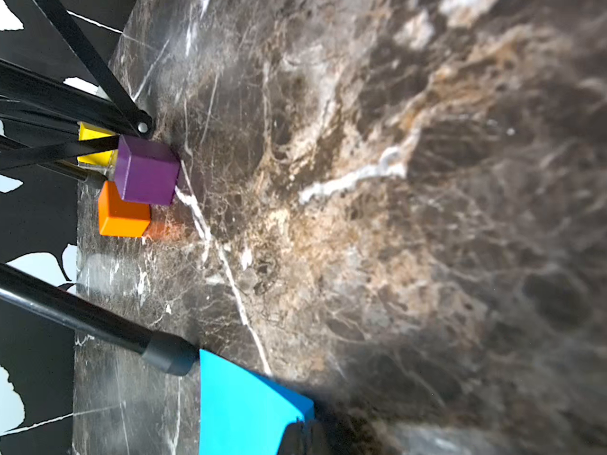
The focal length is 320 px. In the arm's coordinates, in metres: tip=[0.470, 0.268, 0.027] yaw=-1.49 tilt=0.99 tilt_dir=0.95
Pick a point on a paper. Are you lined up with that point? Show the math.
Paper: pixel (239, 429)
Going straight down, the gripper lands at: (327, 423)
Error right in the picture: about -0.047 m
Error up in the picture: about -0.015 m
Picture right, in the arm's axes = (cos(yaw), sin(yaw)) = (cos(-1.49), sin(-1.49)) = (0.081, -0.997)
Picture up, in the arm's axes = (-sin(yaw), cos(yaw)) = (0.997, 0.081)
Move = error right * picture right + error up * picture up = -0.047 * (0.081, -0.997) + (-0.015) * (0.997, 0.081) = (-0.019, 0.046) m
Target = tip + move = (0.470, 0.268) + (-0.019, 0.046) = (0.451, 0.314) m
Distance to move = sqrt((-0.019)^2 + 0.046^2) = 0.050 m
Lined up (within 0.02 m)? 0.050 >= 0.02, so no
